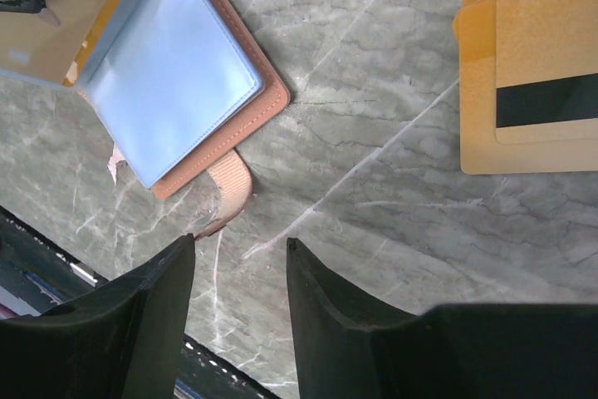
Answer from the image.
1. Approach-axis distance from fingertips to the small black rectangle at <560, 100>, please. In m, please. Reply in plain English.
Approx. 0.008 m.
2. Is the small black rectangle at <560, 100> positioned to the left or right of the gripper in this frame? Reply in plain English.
I'd say right.
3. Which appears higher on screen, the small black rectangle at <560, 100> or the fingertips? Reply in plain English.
The small black rectangle at <560, 100> is higher in the camera image.
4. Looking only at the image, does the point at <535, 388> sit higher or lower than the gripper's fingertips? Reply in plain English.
The point at <535, 388> is lower in the image.
